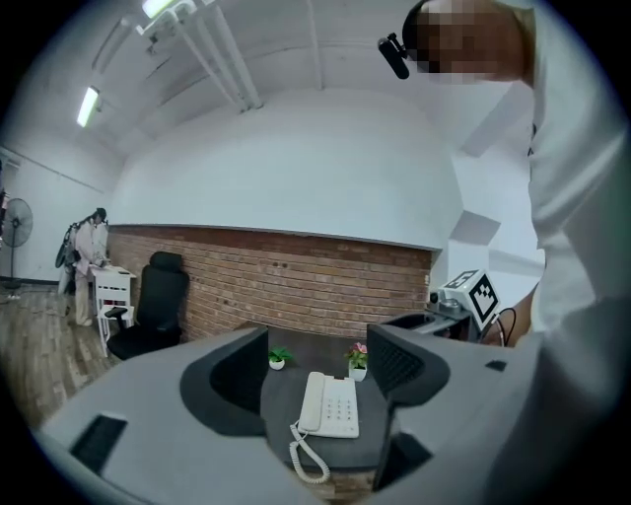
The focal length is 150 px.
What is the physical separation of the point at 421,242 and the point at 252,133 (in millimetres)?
1641

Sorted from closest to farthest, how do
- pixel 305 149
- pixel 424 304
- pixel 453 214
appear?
pixel 453 214 → pixel 424 304 → pixel 305 149

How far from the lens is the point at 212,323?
104.5 cm

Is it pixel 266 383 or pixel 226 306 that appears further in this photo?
pixel 226 306

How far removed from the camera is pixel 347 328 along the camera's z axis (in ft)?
3.111

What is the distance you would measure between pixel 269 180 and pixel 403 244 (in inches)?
40.38

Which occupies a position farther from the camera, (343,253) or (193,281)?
(193,281)

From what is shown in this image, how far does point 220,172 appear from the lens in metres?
1.069

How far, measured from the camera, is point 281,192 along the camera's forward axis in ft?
3.195

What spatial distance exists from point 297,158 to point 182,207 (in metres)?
1.133

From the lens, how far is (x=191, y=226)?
1.079 metres

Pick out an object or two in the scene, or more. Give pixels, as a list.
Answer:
- telephone (330, 402)

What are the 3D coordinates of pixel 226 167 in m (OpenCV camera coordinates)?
(-0.776, -0.740, 1.067)

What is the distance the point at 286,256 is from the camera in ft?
3.468

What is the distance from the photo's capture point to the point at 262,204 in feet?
3.213

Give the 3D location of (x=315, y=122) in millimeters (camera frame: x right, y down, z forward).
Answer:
(-1, -1104, 1026)

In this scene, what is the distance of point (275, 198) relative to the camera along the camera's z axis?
38.32 inches

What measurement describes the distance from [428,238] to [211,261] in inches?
65.31
